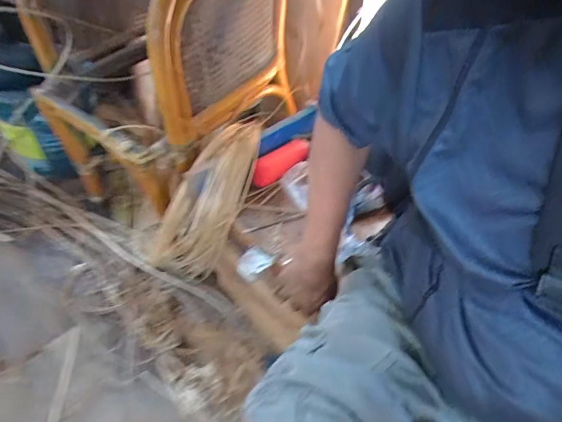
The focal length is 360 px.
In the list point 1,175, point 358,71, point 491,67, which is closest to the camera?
point 491,67

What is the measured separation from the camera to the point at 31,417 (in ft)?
2.245

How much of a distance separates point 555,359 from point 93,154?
1.052m

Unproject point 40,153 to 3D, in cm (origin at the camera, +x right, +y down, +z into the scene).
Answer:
(-73.3, -17.4, 108.8)

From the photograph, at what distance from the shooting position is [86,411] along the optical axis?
0.695 m

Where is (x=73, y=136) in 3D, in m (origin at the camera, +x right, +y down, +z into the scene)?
(-0.538, -0.192, 0.922)

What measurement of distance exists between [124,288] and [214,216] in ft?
1.124

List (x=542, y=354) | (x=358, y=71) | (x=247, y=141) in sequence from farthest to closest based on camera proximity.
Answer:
(x=247, y=141) > (x=358, y=71) > (x=542, y=354)

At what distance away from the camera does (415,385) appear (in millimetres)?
370

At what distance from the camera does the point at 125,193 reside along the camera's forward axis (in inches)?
42.79

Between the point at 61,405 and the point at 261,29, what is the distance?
2.883 ft

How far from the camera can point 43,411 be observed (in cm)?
69.1

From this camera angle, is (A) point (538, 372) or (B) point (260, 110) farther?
(B) point (260, 110)

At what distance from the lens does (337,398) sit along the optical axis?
1.096 feet

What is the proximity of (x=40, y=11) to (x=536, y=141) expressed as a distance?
937 millimetres

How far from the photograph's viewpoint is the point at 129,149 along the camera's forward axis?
0.643 m

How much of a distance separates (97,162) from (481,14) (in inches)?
40.27

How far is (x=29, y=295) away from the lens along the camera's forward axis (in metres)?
0.873

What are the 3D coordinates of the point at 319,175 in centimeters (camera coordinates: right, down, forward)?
(4.7, -4.4, 43.9)

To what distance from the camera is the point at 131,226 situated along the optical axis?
1008 millimetres

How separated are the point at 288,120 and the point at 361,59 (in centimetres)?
45.4

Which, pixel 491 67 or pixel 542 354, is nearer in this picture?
pixel 491 67

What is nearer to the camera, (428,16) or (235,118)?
(428,16)
